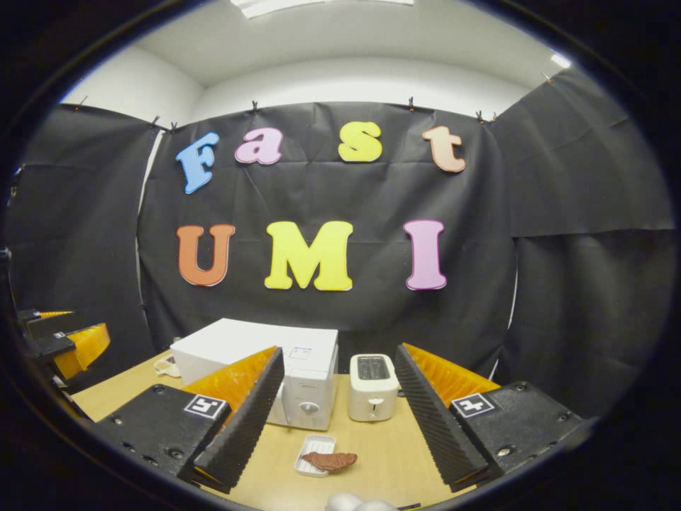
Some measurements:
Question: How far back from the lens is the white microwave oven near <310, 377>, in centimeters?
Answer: approximately 39.7 cm

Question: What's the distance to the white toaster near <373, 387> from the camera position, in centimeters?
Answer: approximately 46.3 cm

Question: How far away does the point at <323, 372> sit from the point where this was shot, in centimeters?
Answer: approximately 41.8 cm

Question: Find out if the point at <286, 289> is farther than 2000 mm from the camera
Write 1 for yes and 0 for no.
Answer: 0

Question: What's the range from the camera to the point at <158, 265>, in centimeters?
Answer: approximately 87.5 cm

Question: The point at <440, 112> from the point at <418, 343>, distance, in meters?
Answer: approximately 1.302 m

